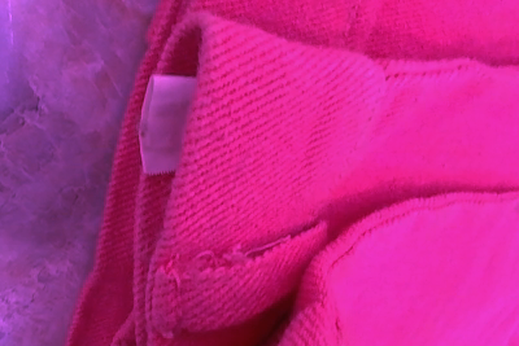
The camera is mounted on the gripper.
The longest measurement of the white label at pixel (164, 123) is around 1.8 centimeters.
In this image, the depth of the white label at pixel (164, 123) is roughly 8.6 centimeters.
